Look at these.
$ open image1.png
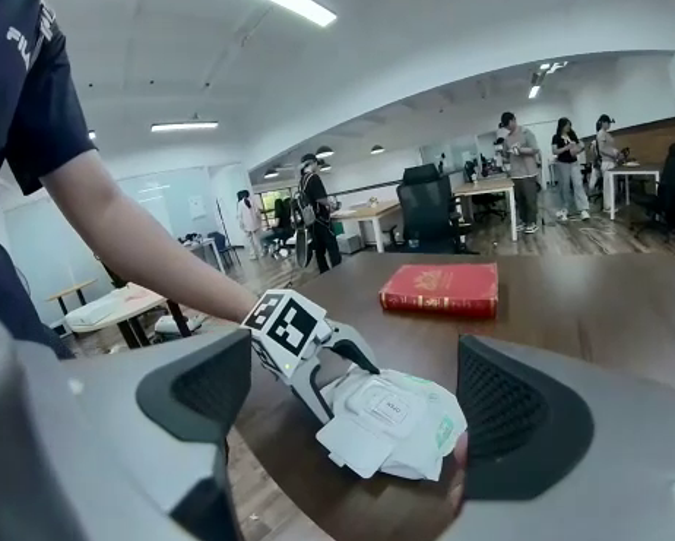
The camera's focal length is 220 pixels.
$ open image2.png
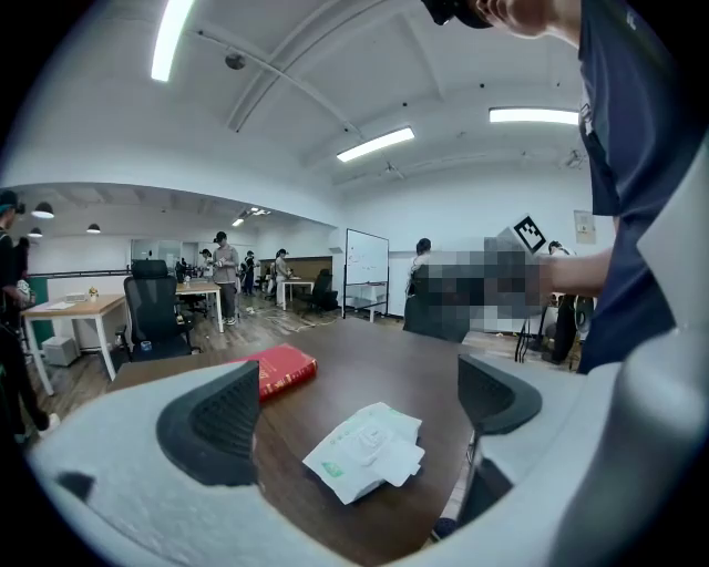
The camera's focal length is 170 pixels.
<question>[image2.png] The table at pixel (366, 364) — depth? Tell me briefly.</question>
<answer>Approximately 0.6 m.</answer>
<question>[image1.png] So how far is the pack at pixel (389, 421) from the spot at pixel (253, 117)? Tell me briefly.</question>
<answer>Roughly 6.1 m in a straight line.</answer>
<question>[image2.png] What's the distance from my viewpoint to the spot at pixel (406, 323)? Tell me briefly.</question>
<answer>I'd estimate 1.3 m.</answer>
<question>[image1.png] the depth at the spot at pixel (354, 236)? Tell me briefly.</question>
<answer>Estimated at 3.9 m.</answer>
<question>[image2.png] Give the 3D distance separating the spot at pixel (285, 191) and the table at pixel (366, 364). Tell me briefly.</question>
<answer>Just about 3.5 m.</answer>
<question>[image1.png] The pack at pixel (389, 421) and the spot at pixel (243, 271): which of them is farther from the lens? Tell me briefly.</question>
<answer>The spot at pixel (243, 271).</answer>
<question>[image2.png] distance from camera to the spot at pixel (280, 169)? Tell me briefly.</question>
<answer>About 2.8 m from the camera.</answer>
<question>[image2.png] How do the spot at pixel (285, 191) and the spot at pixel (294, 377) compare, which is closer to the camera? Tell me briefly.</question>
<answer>The spot at pixel (294, 377) sits closer.</answer>
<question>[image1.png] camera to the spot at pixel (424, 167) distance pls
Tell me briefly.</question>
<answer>Maybe 1.9 m.</answer>
